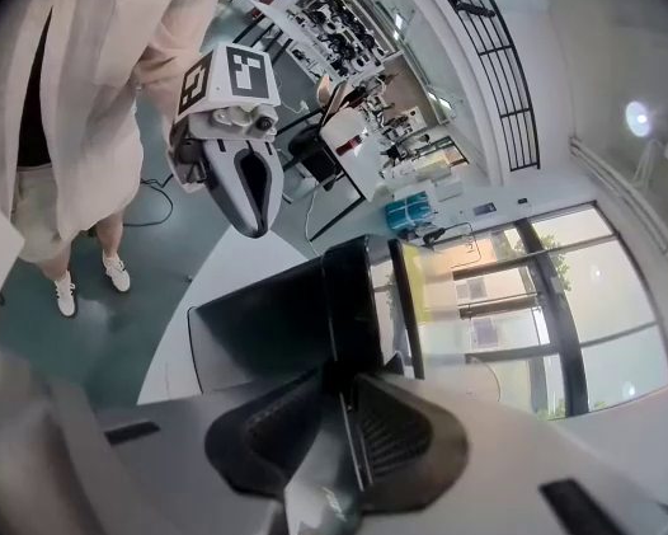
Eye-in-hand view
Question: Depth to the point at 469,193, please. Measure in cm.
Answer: 375.2 centimeters, roughly.

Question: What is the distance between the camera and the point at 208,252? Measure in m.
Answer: I'd say 1.120 meters.

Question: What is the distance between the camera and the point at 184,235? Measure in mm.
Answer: Close to 1021 millimeters.

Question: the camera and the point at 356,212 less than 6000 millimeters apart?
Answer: Yes.

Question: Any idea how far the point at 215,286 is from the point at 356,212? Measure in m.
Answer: The distance is about 2.674 meters.

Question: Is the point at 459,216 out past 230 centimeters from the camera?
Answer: Yes.

